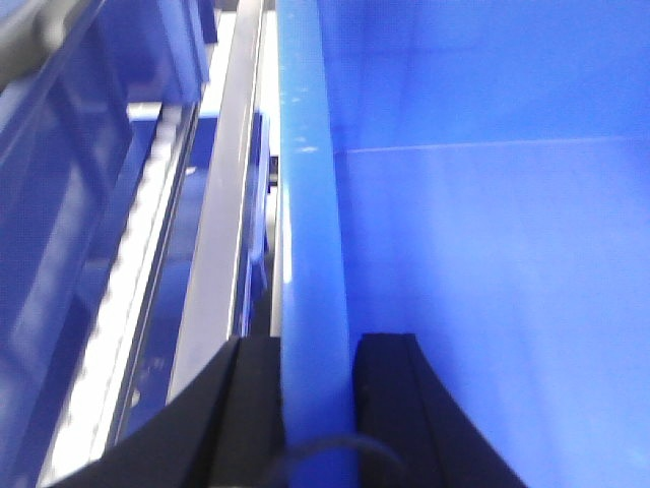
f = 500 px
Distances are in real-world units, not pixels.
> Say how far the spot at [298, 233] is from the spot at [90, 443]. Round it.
0.32 metres
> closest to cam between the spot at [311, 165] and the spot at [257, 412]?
the spot at [257, 412]
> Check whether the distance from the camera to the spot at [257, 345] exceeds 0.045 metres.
yes
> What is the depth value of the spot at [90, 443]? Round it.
0.36 metres
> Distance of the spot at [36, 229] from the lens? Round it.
0.34 metres
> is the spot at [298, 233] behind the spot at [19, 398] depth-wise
no
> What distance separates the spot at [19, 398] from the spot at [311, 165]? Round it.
0.29 metres
